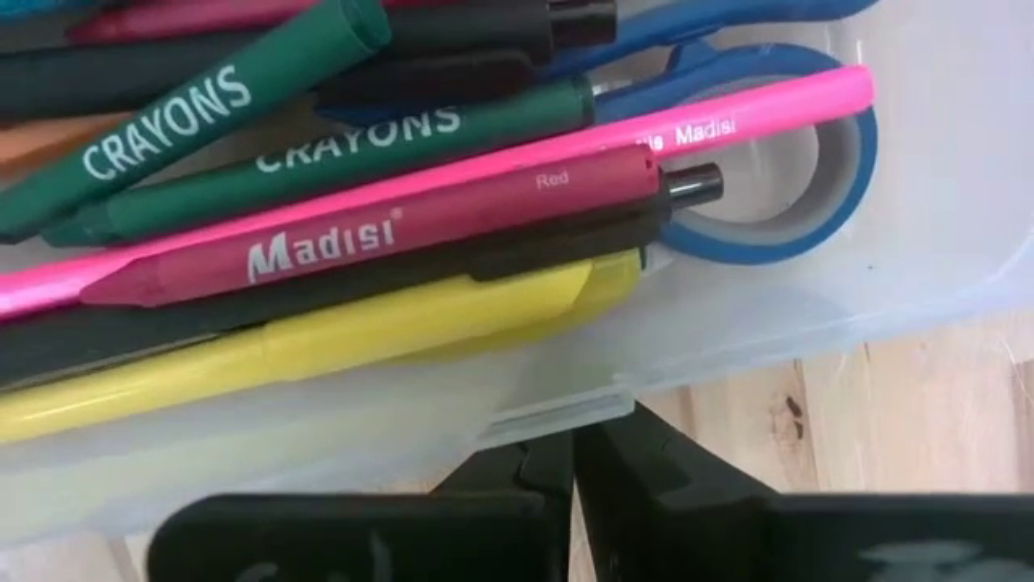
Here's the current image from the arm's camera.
Prompt: What is the Euclidean distance between the blue-handled scissors seen at (705, 73) and the pink pencil seen at (784, 105)?
Response: about 15mm

Prompt: What is the depth value of the red pen seen at (454, 212)?
Response: about 80mm

Prompt: What is the longest dimension of the red pen seen at (454, 212)?
Response: about 95mm

